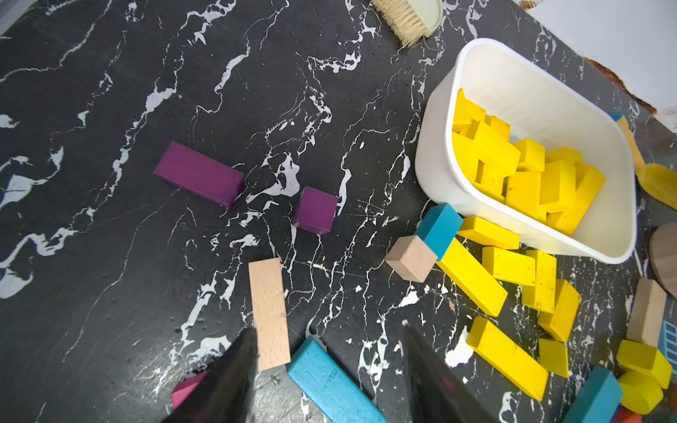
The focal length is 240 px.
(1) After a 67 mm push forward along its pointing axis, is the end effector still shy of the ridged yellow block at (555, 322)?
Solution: Yes.
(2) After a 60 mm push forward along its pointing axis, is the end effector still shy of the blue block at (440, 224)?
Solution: Yes.
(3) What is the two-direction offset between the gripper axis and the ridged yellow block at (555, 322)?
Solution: 247 mm to the right, 136 mm down.
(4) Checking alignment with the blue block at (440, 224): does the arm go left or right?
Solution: Right.
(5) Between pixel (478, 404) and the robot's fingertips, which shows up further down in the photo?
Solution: Pixel (478, 404).
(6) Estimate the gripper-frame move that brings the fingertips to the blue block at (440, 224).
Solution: 105 mm to the right, 29 mm down, 133 mm forward.
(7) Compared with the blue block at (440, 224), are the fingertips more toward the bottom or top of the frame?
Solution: Bottom.
